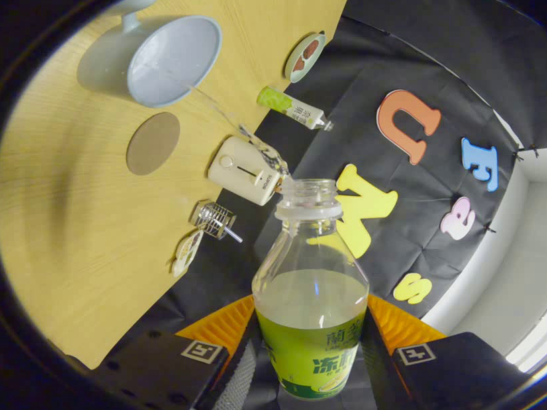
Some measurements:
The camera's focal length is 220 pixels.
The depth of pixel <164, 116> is 301mm.
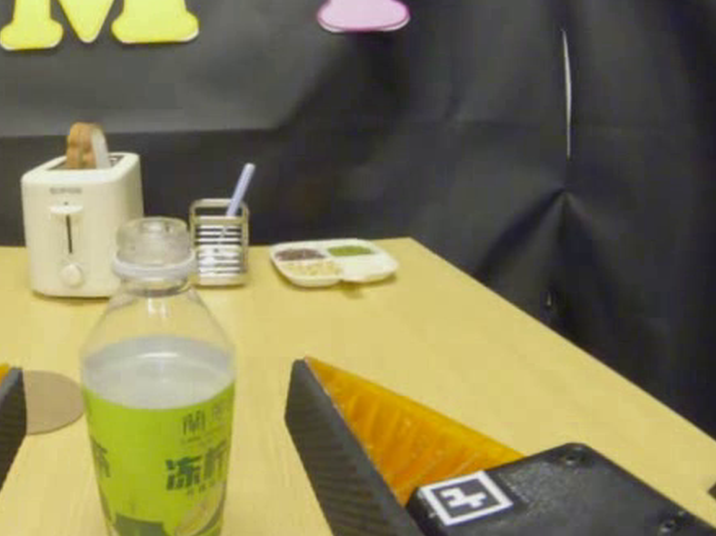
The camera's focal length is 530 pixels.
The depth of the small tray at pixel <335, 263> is 682mm.
